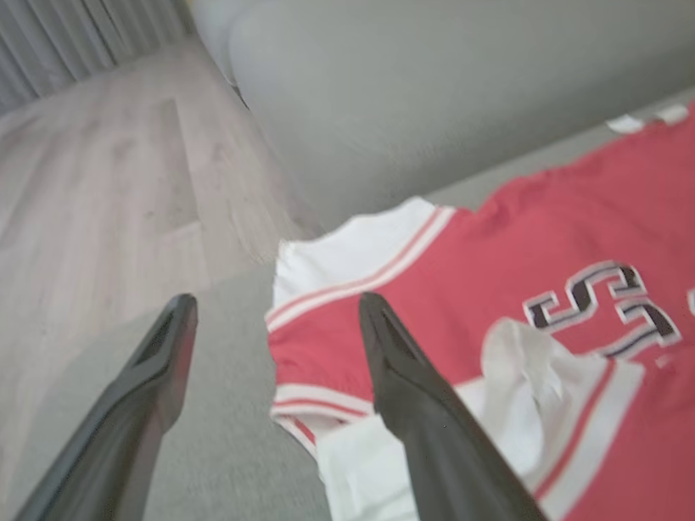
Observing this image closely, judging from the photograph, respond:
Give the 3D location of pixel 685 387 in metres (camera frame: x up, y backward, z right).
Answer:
(-0.053, -0.188, 0.138)

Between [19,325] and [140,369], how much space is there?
1.138 m

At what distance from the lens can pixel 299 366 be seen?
9.22 inches

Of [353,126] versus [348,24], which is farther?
[348,24]

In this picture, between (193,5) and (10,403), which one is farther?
(193,5)

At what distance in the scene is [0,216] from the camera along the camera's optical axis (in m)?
1.390

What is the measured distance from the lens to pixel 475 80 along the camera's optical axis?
1.742 ft

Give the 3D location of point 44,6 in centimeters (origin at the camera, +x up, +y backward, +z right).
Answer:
(173.9, -250.3, -203.1)

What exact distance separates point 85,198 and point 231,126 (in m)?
0.593

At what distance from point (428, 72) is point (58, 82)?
329.6 cm

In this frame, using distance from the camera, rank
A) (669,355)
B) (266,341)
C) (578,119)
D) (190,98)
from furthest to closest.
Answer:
(190,98) → (578,119) → (266,341) → (669,355)

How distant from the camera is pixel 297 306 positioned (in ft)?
0.875

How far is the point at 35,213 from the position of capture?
1.343 m

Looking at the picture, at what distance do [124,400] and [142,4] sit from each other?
11.632 ft

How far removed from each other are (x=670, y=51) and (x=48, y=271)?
4.421 ft

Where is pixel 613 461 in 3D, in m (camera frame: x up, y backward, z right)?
(-0.076, -0.169, 0.100)

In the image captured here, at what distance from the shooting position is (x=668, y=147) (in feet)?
1.090

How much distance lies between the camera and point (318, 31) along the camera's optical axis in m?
0.819

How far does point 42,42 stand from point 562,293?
3598mm

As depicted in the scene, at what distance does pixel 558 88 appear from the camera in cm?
50.8

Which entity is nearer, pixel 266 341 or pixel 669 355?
pixel 669 355

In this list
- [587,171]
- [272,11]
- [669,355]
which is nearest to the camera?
[669,355]

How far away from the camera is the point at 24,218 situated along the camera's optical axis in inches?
52.51
